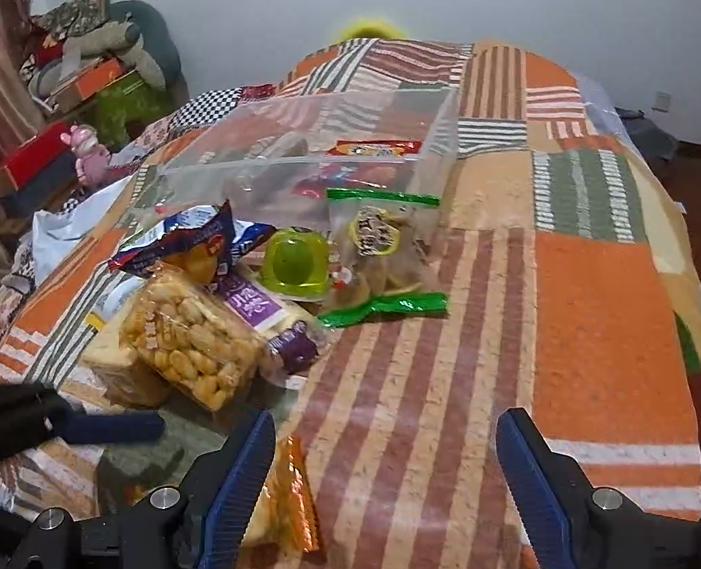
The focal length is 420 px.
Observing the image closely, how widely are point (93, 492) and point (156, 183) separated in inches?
17.04

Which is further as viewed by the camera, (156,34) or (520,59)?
(156,34)

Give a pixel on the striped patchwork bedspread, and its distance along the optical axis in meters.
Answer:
[430,406], 0.207 meters

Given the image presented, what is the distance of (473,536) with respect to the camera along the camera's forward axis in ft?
0.48

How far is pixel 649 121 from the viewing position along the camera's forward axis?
1.27 meters

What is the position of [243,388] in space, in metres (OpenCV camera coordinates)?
(-0.062, 0.058, 0.228)

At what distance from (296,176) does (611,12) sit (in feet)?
5.50

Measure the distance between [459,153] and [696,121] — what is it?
182.4cm

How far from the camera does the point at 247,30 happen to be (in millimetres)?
1530

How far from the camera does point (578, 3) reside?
46.27 inches

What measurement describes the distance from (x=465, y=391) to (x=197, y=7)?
194.1cm

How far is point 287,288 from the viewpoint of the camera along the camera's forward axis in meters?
0.27

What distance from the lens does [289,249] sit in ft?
0.89

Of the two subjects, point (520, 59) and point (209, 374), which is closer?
point (209, 374)

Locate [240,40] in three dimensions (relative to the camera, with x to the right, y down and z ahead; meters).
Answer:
(-0.496, -1.069, 1.566)

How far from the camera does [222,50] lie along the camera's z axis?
1.60 meters

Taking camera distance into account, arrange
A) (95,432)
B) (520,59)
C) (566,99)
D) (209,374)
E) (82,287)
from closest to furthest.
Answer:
(95,432) → (209,374) → (82,287) → (566,99) → (520,59)

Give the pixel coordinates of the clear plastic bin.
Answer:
[314,142]

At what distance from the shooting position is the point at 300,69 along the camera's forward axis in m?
0.87
